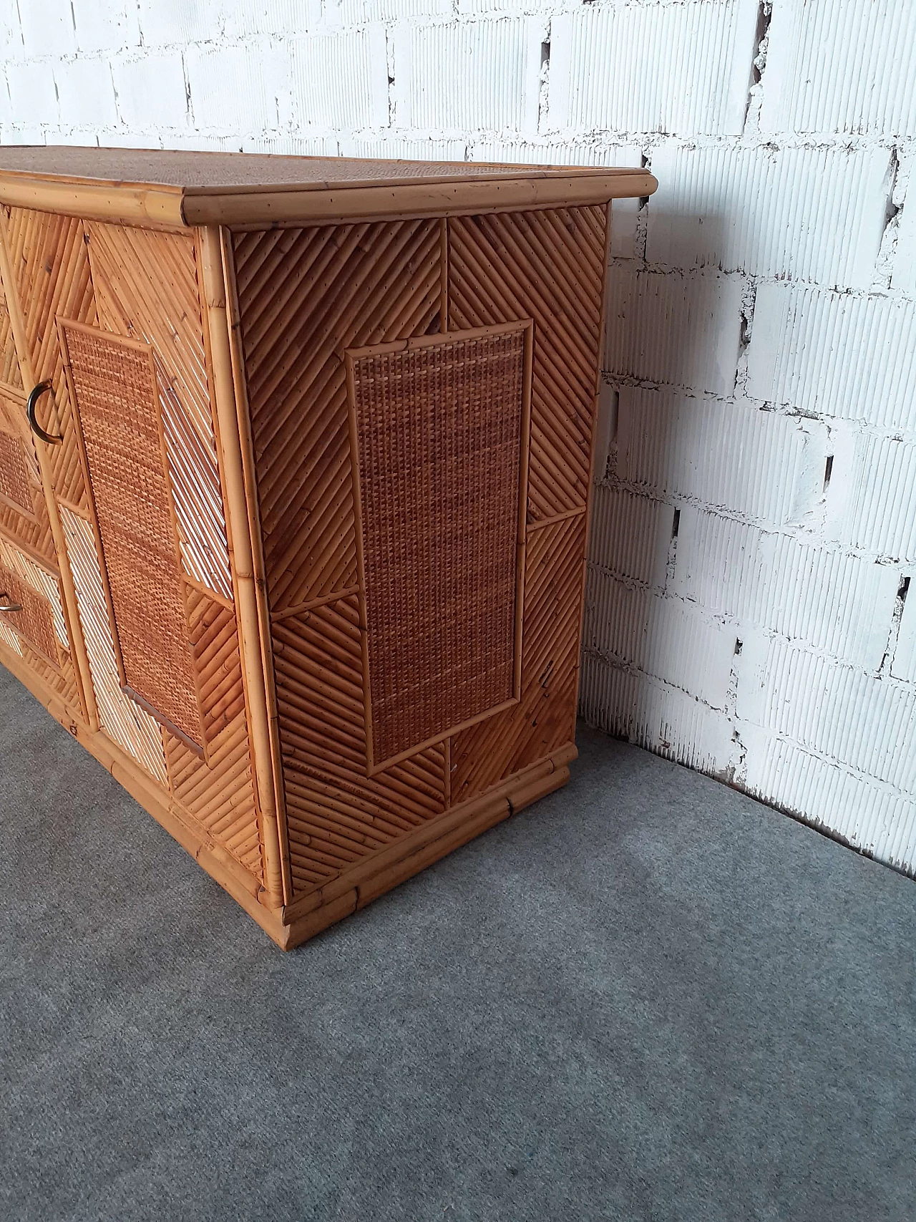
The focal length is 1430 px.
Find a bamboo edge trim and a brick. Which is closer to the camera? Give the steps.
Bamboo edge trim: pixel (240, 556), depth ≈ 146.9 cm
Brick: pixel (771, 209), depth ≈ 167.7 cm
Comparison: 146.9 < 167.7
Answer: bamboo edge trim
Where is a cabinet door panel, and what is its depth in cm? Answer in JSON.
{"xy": [133, 523], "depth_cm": 165.6}
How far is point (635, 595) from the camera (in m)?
1.99
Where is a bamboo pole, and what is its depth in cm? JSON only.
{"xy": [254, 548], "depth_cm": 146.2}
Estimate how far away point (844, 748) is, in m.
1.81
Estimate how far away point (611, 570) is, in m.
2.01
